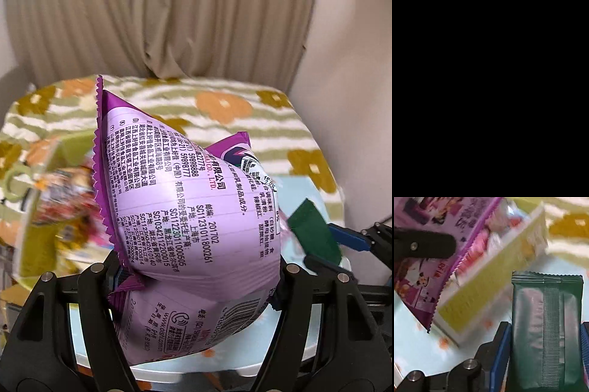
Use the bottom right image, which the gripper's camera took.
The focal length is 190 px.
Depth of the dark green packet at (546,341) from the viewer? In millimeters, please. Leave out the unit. 110
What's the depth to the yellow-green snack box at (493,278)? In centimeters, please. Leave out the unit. 31.7
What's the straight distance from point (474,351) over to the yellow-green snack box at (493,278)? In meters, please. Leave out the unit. 0.132
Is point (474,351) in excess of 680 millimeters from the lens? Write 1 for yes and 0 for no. 0
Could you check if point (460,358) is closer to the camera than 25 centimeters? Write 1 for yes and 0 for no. 0
